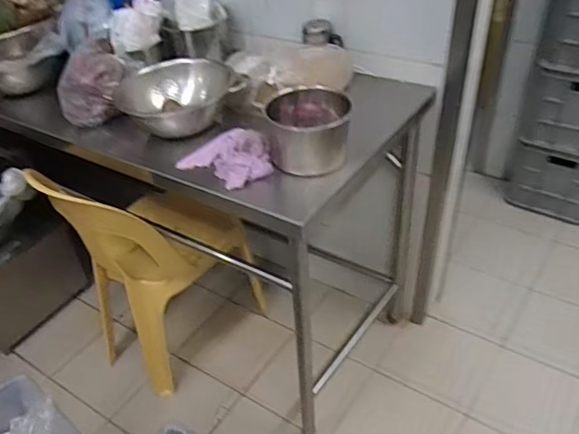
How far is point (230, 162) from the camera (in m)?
1.120
